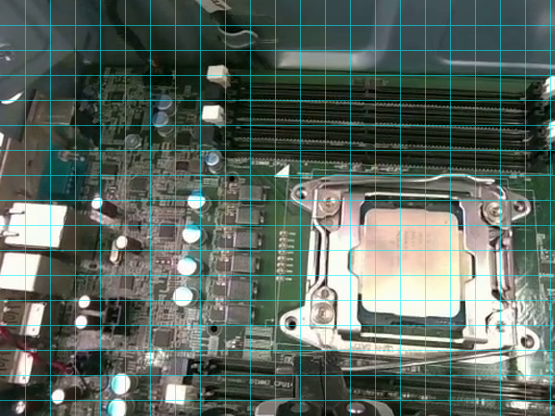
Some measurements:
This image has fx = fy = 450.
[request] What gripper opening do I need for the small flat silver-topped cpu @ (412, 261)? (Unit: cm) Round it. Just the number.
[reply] 4
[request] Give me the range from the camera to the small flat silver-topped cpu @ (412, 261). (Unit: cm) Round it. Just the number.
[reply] 18
